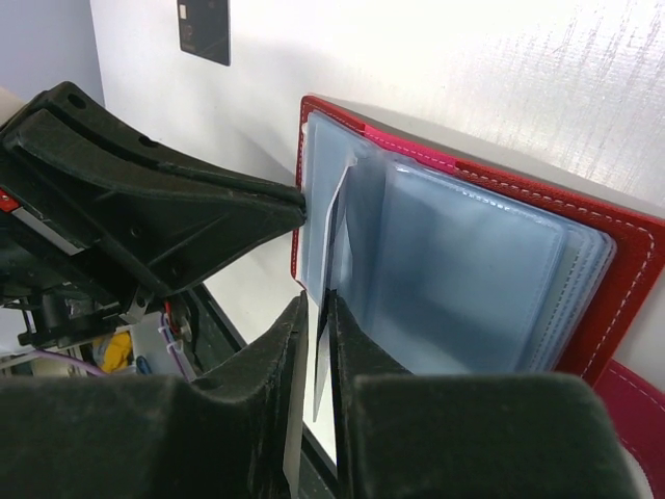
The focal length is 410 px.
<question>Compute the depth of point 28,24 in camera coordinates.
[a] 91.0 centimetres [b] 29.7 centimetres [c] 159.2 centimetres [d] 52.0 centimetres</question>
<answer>d</answer>
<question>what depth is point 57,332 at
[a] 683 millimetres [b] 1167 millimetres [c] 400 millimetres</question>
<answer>c</answer>
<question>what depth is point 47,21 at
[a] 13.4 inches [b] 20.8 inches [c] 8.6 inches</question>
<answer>b</answer>
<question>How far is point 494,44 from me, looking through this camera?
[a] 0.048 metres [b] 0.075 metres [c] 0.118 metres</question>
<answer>c</answer>
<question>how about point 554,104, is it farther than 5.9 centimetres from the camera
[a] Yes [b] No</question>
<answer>a</answer>
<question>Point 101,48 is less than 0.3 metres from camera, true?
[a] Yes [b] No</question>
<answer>b</answer>
